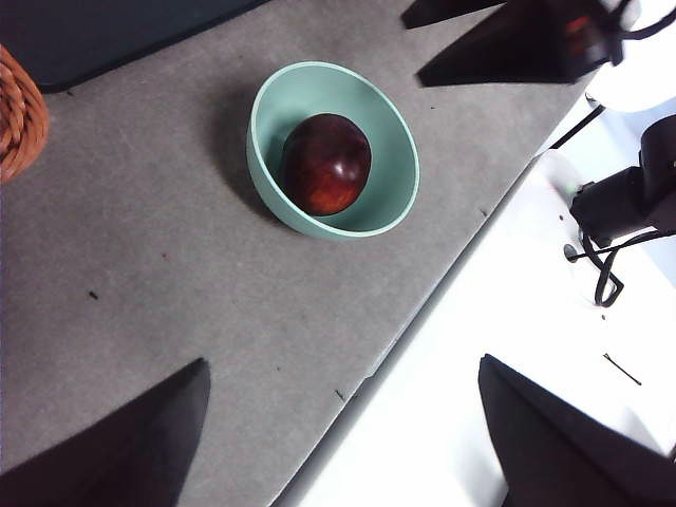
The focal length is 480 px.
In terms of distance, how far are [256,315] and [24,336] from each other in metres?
0.120

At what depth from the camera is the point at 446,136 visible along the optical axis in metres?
0.438

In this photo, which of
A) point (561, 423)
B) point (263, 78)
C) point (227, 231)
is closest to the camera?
point (561, 423)

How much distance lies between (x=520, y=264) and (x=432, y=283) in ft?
0.334

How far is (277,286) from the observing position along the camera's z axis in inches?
12.37

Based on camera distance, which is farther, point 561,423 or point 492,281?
point 492,281

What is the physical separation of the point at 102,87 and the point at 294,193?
132mm

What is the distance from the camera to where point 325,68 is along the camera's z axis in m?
0.319

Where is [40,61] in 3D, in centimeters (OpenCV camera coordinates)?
(-17.6, -11.1, 27.7)

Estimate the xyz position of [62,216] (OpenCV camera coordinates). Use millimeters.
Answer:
(-155, -21, 264)

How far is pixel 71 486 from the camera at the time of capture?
0.071 m

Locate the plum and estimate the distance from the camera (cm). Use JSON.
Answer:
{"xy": [325, 163], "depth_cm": 29.5}

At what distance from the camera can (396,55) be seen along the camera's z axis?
0.437 metres

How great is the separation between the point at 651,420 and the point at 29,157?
1.738 ft

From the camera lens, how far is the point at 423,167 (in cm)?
41.2

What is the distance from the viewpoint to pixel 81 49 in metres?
0.292

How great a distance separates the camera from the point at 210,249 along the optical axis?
0.299 meters

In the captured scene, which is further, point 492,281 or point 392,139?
point 492,281
